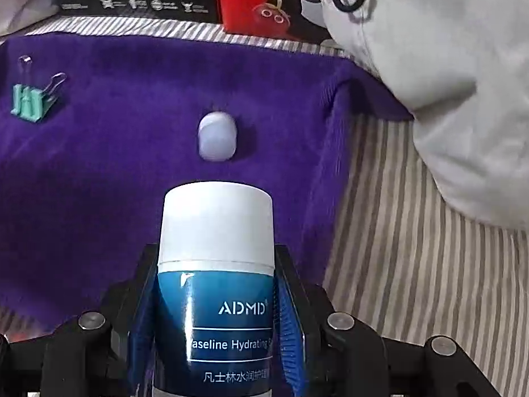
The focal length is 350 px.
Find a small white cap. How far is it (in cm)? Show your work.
Pixel: (216, 223)
Endpoints: (162, 224), (273, 227)
Span in pixels = √((273 - 162)² + (227 - 224)²) = 111 px
Physical span ≈ 3.3 cm
Distance = focal length · physical span / span in pixels = 350 · 3.3 / 111 = 10.4 cm
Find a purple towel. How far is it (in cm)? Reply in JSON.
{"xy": [46, 213], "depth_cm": 21.7}
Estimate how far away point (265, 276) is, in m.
0.093
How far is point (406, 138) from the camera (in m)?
0.223
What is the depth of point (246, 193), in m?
0.102
